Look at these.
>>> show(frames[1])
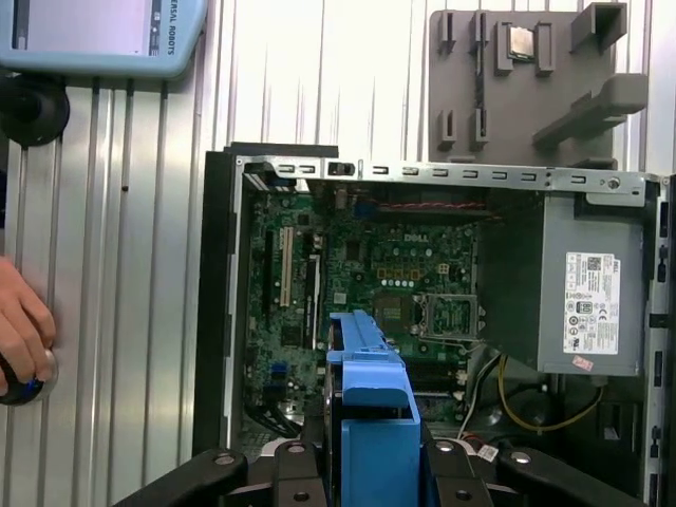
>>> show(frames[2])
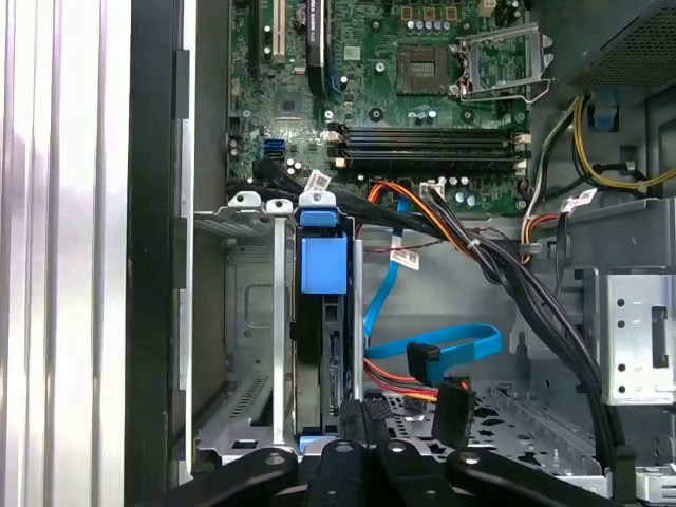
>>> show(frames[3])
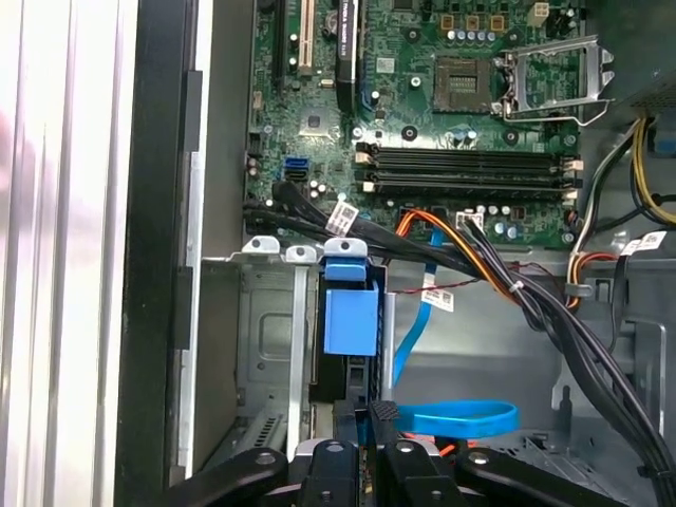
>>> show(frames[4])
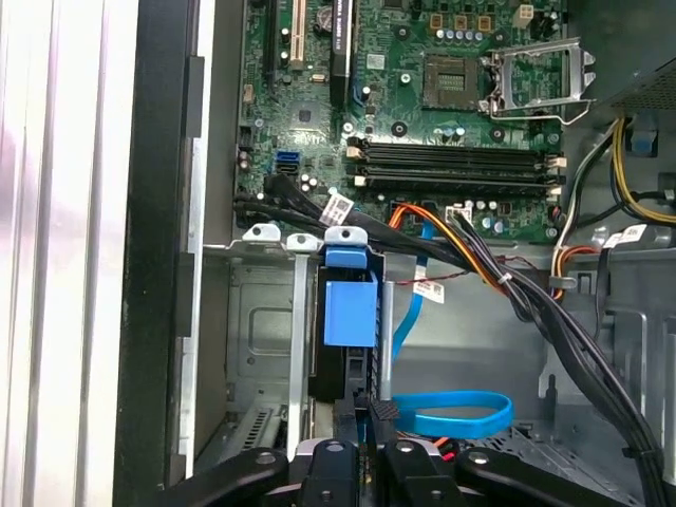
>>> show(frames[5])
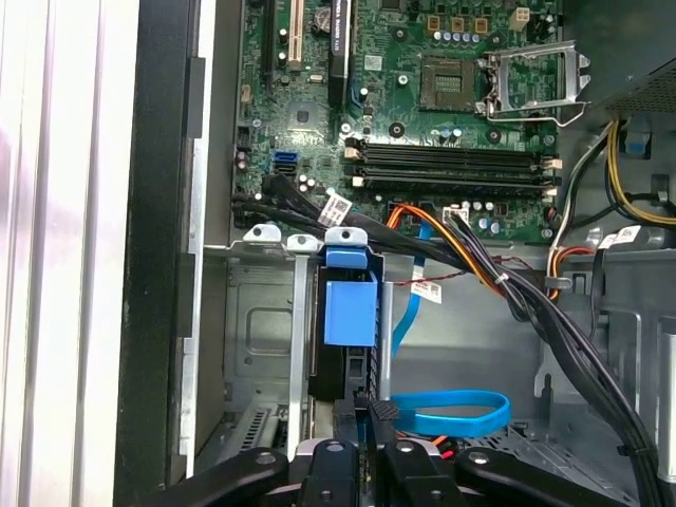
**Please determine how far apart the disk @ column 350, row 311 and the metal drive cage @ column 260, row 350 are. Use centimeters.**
17.1 centimetres.

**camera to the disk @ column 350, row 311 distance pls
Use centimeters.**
17.1 centimetres.

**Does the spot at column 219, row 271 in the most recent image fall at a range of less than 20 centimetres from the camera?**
No.

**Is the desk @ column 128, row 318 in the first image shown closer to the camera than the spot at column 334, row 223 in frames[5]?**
No.

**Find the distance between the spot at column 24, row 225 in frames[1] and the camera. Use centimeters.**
48.4 centimetres.

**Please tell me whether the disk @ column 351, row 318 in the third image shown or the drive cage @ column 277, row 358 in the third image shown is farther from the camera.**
The drive cage.

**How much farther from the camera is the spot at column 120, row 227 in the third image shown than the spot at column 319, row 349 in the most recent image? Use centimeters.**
15.9 centimetres.

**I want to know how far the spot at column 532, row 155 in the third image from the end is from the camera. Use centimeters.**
30.2 centimetres.

